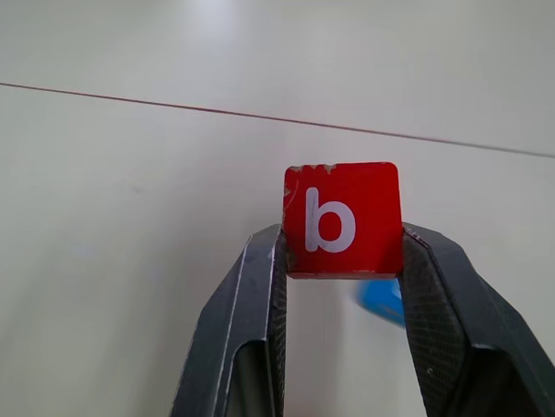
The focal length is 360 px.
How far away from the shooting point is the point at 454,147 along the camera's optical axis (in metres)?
0.20

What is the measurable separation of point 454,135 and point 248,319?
185mm

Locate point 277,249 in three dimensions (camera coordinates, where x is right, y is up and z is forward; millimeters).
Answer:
(0, -9, 82)

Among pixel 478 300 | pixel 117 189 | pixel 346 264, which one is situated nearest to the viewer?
pixel 478 300

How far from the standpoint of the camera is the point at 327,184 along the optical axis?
102mm

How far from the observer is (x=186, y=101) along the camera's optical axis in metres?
0.21

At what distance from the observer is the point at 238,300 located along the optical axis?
6.7cm

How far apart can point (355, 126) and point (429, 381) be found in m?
0.16

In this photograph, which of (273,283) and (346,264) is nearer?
(273,283)

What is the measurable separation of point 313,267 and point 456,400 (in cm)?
4.4

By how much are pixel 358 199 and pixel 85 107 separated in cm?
17.7

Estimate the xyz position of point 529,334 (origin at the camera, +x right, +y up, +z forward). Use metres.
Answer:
(0.043, -0.022, 0.060)

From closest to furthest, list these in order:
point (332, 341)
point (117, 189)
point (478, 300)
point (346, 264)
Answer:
point (478, 300) < point (346, 264) < point (332, 341) < point (117, 189)

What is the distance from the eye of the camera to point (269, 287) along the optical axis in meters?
0.07

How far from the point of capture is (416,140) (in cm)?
19.9

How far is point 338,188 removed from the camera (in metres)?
0.10

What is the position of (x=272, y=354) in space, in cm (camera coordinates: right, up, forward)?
(-0.1, -2.5, 6.2)

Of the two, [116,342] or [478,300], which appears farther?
[116,342]

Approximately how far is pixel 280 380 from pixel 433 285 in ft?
0.11

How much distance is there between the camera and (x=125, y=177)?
0.584ft

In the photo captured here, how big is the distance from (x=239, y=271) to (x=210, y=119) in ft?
0.48

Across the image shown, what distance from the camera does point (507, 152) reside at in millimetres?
197

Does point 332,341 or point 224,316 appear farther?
point 332,341
